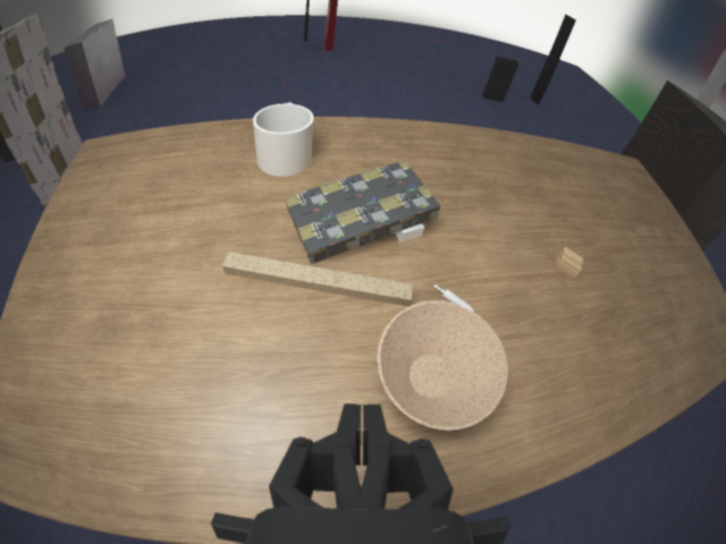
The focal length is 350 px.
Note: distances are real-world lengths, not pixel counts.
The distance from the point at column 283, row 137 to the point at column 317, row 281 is 0.191 metres.
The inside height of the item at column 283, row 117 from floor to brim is 0.061 metres.
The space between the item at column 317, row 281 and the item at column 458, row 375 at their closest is 0.034 metres.
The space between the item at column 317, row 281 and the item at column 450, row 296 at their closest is 0.028 metres.
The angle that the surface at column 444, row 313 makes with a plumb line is 36 degrees.
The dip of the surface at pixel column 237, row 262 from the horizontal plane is 2 degrees.
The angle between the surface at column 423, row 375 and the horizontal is 0 degrees.
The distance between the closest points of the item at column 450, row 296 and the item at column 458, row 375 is 0.043 metres.
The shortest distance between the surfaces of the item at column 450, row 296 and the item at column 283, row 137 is 0.240 metres.
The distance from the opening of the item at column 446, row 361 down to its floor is 0.043 metres.
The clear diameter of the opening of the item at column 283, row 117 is 0.074 metres.
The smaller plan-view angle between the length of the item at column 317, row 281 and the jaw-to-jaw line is 6 degrees.
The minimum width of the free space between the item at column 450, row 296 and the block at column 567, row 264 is 0.164 metres.
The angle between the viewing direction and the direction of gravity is 35 degrees.
